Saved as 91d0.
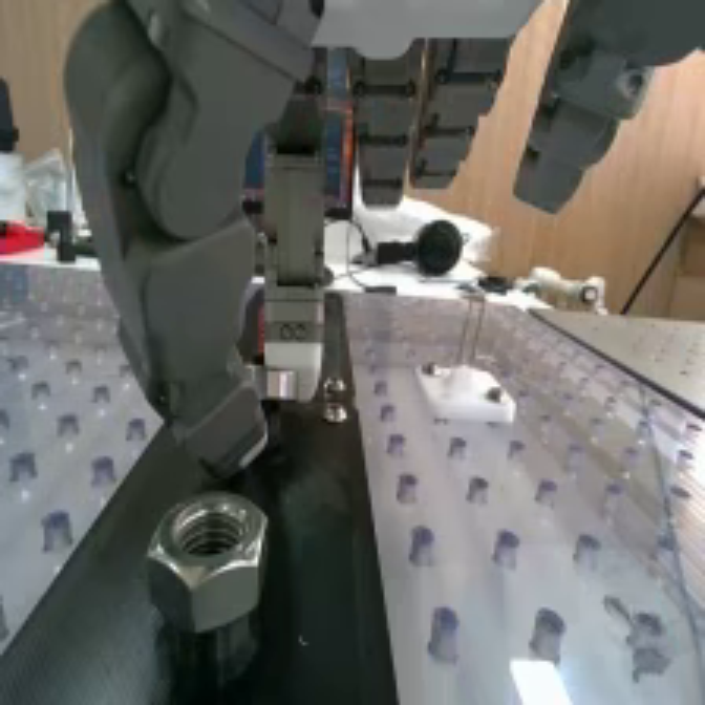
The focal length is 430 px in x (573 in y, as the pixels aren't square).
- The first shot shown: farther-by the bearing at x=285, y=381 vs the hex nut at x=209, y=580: 3.0 inches
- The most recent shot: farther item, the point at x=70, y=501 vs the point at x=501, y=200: The point at x=501, y=200
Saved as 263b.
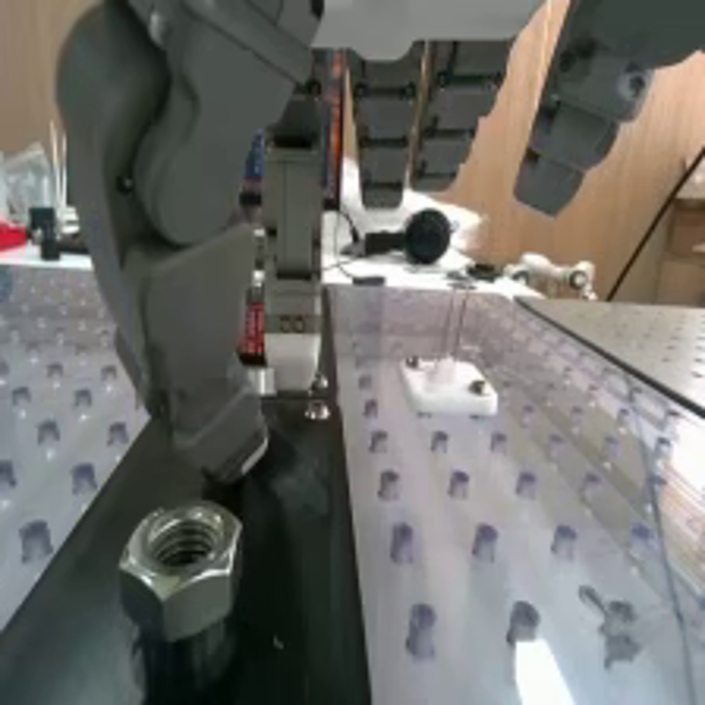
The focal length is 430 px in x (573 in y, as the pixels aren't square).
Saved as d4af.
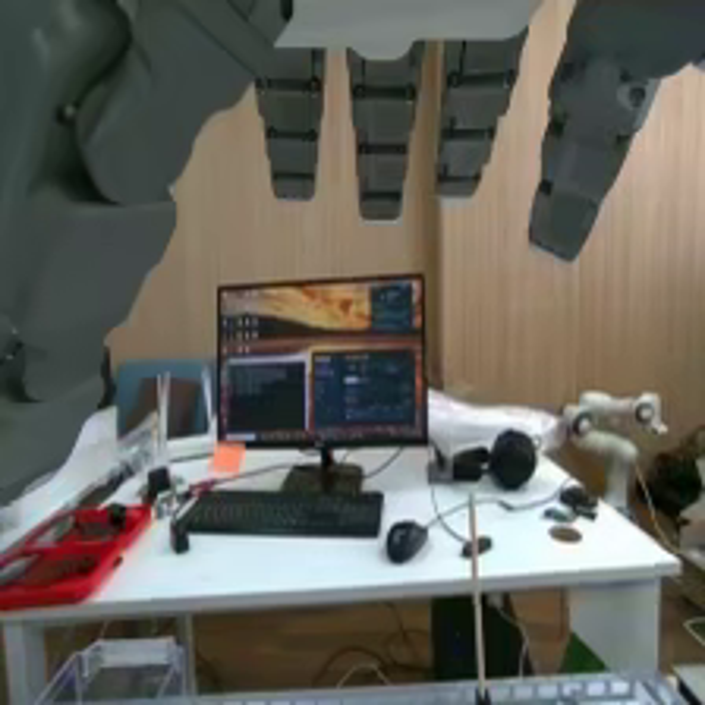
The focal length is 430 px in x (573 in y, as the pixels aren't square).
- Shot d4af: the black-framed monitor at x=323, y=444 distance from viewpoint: 41.5 inches
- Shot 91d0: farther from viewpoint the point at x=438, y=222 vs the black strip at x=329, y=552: The point at x=438, y=222
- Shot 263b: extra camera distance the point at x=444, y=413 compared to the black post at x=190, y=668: 4.5 inches
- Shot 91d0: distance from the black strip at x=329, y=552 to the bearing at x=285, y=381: 2.1 inches
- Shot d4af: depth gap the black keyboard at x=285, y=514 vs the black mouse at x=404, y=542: 5.6 inches
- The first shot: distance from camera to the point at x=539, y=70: 92.5 inches
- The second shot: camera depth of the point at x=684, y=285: 100.1 inches
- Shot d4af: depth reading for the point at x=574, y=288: 98.5 inches
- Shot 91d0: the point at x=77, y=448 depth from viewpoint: 5.7 inches
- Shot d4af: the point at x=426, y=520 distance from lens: 35.2 inches
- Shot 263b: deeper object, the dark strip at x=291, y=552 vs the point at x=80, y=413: The point at x=80, y=413
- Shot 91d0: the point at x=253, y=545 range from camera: 2.9 inches
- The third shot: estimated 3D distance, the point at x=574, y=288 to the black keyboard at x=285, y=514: 86.5 inches
